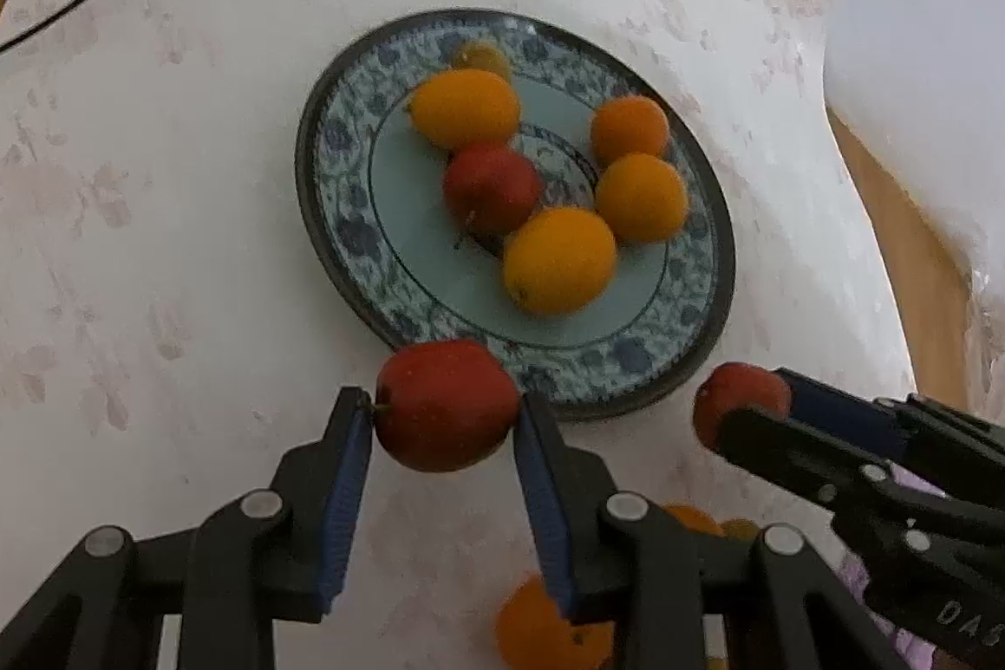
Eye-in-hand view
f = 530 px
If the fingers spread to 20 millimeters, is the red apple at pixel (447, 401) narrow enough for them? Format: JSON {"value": false}
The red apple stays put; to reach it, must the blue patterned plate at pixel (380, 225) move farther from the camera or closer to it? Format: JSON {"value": "closer"}
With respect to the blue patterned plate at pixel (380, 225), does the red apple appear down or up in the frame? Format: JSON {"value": "down"}
